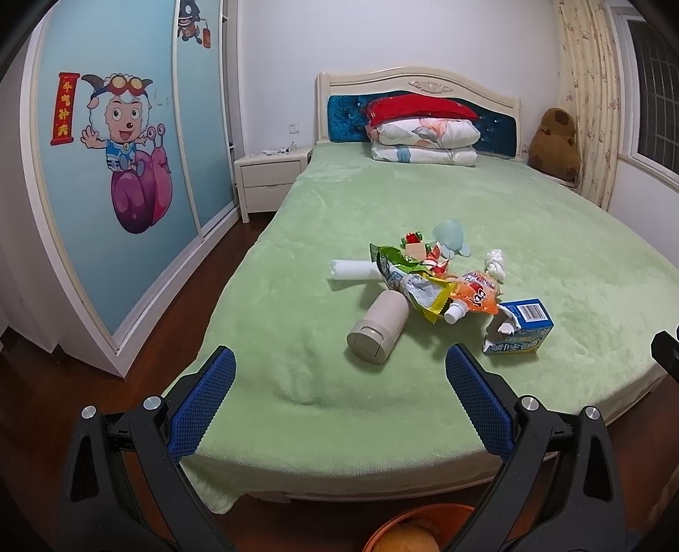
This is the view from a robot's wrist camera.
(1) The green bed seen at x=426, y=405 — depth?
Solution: 24.0 centimetres
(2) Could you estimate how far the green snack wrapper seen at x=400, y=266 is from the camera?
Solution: 32.3 centimetres
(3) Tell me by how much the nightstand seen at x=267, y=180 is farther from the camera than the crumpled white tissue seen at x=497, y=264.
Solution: 135.2 centimetres
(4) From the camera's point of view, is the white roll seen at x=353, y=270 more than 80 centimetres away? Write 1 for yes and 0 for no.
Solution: 0
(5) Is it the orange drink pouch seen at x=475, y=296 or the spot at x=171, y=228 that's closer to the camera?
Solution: The orange drink pouch seen at x=475, y=296
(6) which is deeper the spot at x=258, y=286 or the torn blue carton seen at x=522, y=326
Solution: The spot at x=258, y=286
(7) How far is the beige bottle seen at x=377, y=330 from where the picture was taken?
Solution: 26.6 centimetres
